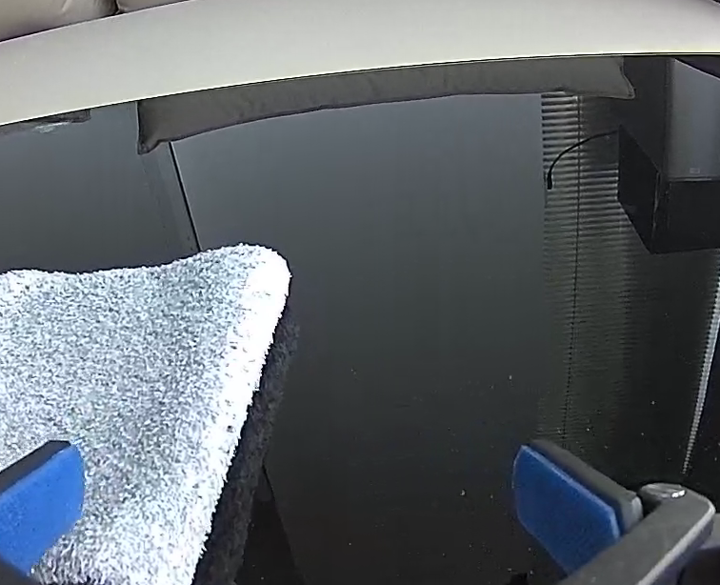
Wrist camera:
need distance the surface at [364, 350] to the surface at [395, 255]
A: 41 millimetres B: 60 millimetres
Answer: B
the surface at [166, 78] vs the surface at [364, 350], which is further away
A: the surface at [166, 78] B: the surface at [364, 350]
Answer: A
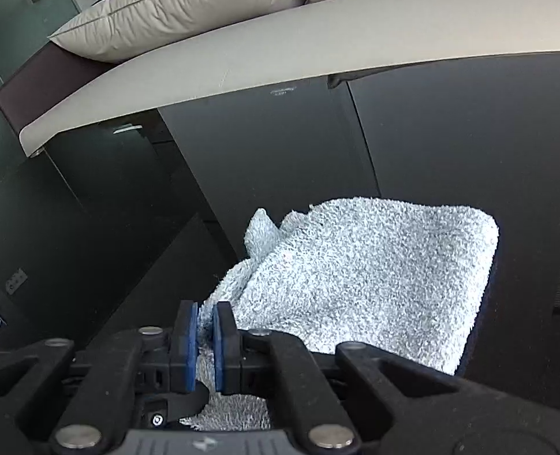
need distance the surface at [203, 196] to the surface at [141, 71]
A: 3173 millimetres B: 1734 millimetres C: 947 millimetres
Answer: C
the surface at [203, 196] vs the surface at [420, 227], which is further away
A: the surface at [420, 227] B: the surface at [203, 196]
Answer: B
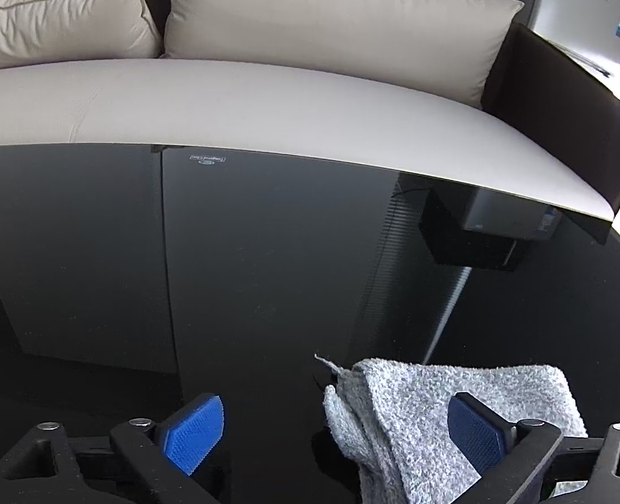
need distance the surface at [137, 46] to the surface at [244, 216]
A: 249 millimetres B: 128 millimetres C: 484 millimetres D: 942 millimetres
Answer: D
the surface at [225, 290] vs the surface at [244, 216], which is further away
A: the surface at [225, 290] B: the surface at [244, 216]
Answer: B
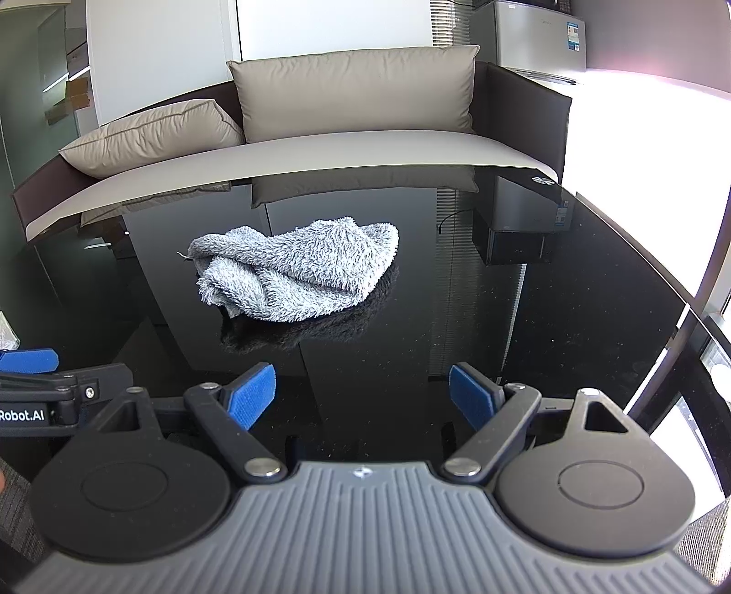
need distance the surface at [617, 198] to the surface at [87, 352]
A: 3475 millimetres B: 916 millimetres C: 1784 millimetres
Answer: C
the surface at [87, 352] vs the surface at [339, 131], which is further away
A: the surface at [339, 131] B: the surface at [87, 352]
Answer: A
